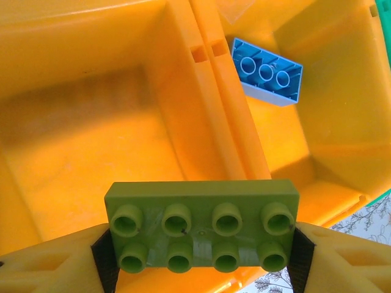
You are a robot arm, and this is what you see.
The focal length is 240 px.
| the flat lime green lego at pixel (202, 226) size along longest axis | 61 mm. |
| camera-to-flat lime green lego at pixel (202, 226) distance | 82 mm. |
